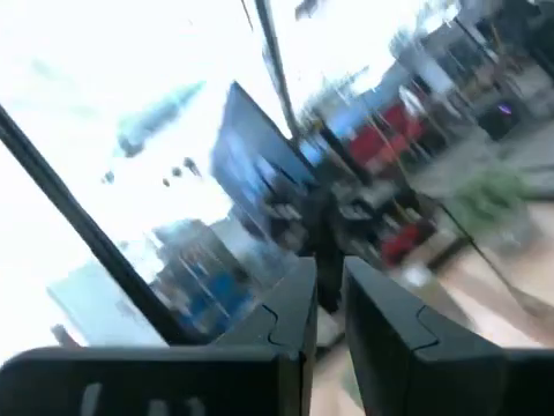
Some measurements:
- the spot at (7,59) camera distance: 235cm
- distance camera to the spot at (192,80): 314cm
- the spot at (139,66) camera range: 288cm
- the spot at (130,237) distance from viewpoint: 320cm
- depth at the spot at (171,217): 325cm
- closer to viewer the spot at (17,53) vs the spot at (479,288): The spot at (479,288)
- est. distance the spot at (171,217) to the spot at (7,59): 153cm
